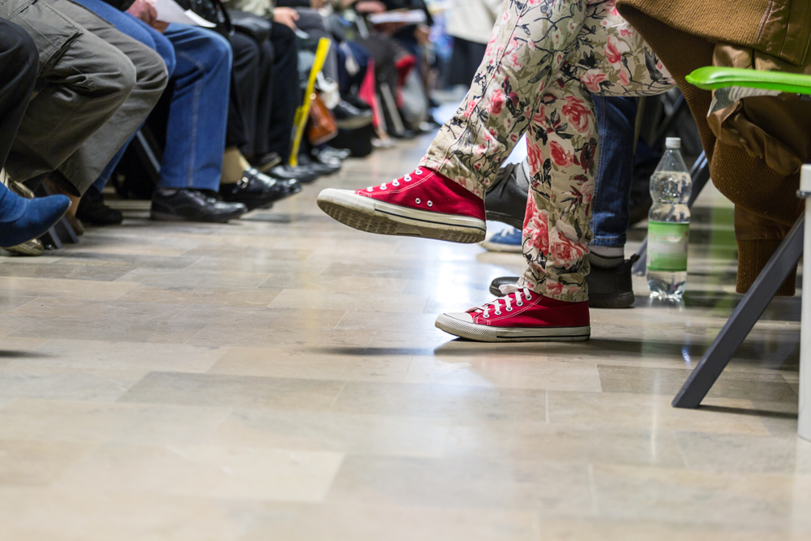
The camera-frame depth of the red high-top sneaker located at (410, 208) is 192 centimetres.
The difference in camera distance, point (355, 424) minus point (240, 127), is -181 centimetres.
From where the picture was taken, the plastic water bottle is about 256 centimetres away.
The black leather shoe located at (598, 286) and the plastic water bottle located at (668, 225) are 23 centimetres apart.
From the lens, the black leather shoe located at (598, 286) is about 244 centimetres away.
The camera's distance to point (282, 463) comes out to 165 centimetres.
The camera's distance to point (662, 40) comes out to 188 centimetres.
